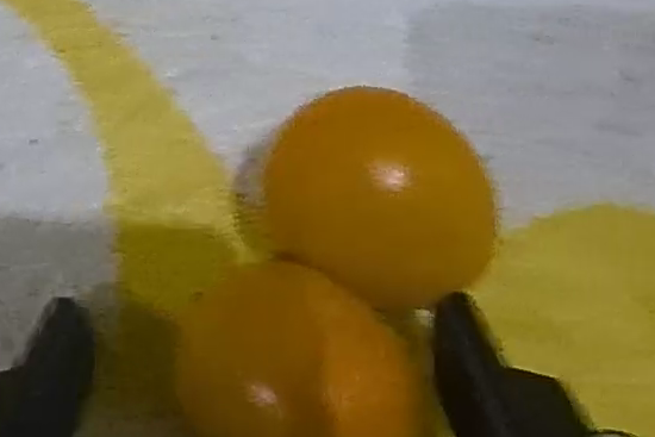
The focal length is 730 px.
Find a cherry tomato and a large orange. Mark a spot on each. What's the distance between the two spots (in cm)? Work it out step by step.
Cherry tomato: at (376, 193), depth ~ 10.9 cm
Large orange: at (298, 387), depth ~ 9.6 cm
Offset in the image plane ~ 2.8 cm
Depth offset = 10.9 - 9.6 = 1.3 cm
Total distance = sqrt(offset in the image plane**2 + depth offset**2) = sqrt(2.8**2 + 1.3**2) = 3.1 cm
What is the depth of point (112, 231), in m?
0.129
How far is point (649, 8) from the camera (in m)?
0.165
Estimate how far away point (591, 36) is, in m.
0.159
